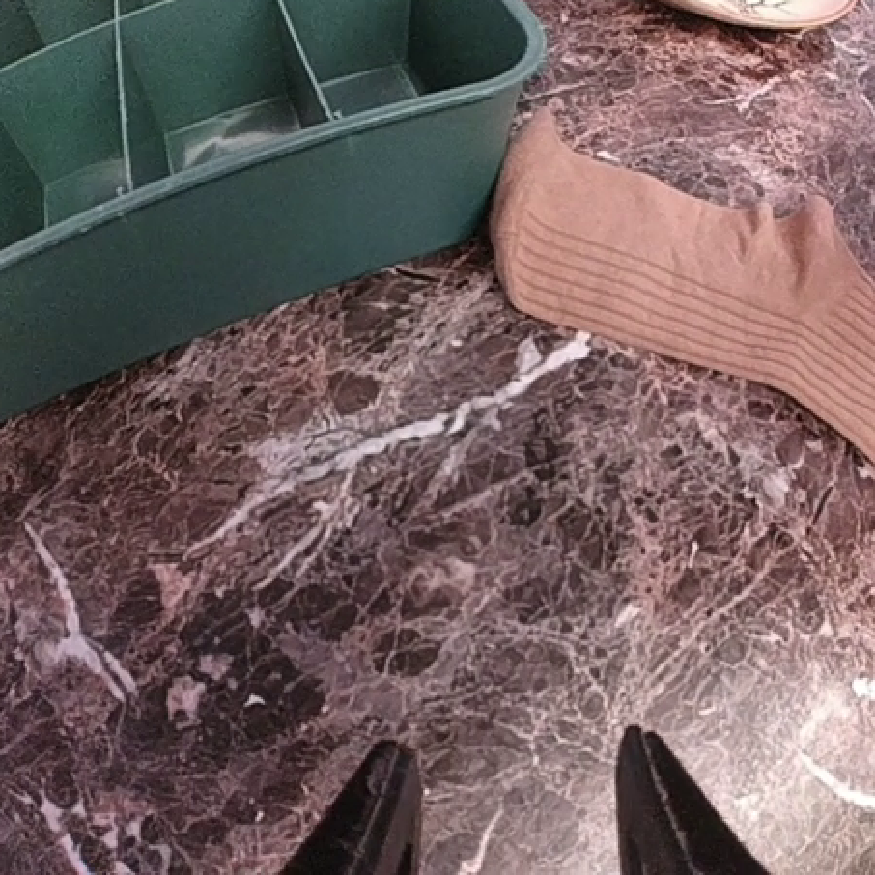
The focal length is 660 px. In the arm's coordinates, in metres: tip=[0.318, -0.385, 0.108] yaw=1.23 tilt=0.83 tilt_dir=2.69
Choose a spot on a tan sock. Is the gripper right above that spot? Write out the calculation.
Tan sock: at (744, 294)
Going straight down, the gripper lands at: (480, 727)
Gap right in the picture ≈ 0.100 m
Gap up in the picture ≈ 0.149 m
Picture right, in the arm's axes = (cos(yaw), sin(yaw)) = (cos(1.23), sin(1.23)) = (0.334, 0.942)
Picture up, in the arm's axes = (-sin(yaw), cos(yaw)) = (-0.942, 0.334)
Move = gap right × picture right + gap up × picture up = 0.100 × (0.334, 0.942) + 0.149 × (-0.942, 0.334) = (-0.107, 0.144) m
Goal = tip + move = (0.318, -0.385) + (-0.107, 0.144) = (0.211, -0.241) m
Length of the move = √((-0.107)² + 0.144²) = 0.179 m
Lined up (within 0.02 m)? 0.179 ≥ 0.02, so no
